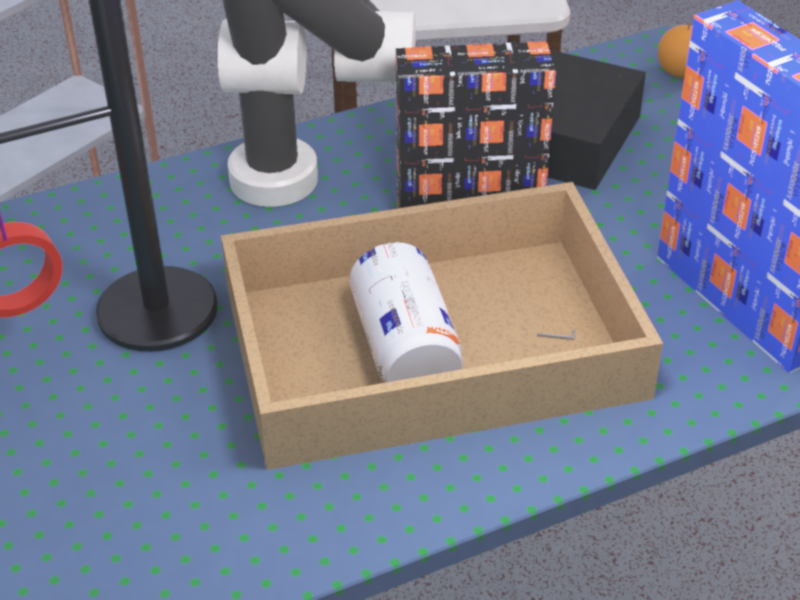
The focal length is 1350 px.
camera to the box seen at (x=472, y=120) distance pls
4.6 feet

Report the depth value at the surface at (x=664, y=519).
7.0 feet

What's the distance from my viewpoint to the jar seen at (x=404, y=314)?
4.2 feet

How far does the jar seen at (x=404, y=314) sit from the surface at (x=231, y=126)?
5.9 feet

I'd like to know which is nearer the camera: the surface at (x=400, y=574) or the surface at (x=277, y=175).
the surface at (x=400, y=574)

